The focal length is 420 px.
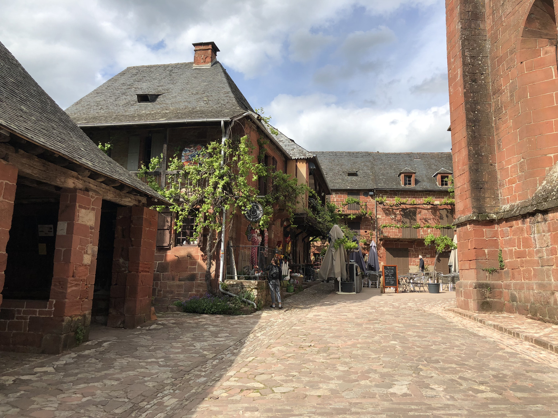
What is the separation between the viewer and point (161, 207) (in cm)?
1137

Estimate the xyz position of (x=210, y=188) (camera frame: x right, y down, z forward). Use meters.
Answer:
(-1.85, -0.55, 11.33)

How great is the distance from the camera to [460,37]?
11133 millimetres

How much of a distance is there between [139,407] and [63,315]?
3141 mm

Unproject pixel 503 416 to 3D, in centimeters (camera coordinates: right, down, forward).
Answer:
(191, 177, 355)

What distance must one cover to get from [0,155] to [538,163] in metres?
10.1

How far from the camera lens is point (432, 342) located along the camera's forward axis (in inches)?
270

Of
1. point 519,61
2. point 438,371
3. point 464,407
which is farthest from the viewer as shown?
point 519,61

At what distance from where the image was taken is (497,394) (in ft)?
13.6

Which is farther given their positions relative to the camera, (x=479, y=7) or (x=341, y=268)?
(x=341, y=268)

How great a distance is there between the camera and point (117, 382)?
470 cm

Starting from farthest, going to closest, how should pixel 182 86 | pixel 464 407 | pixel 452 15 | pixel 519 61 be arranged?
pixel 182 86, pixel 452 15, pixel 519 61, pixel 464 407

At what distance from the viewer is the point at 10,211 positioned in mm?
5289

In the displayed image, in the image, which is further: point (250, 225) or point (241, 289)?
point (250, 225)

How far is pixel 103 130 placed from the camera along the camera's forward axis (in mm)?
13008

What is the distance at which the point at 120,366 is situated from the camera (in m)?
5.45

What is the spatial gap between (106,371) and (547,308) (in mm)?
8247

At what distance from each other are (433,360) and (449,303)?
7.61m

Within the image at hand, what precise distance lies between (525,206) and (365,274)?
36.6 ft

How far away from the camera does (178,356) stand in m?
6.05

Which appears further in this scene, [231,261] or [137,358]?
[231,261]

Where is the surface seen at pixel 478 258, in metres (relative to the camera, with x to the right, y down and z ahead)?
(4.82, 1.21, 10.06)

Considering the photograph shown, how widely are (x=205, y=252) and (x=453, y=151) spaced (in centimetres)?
739
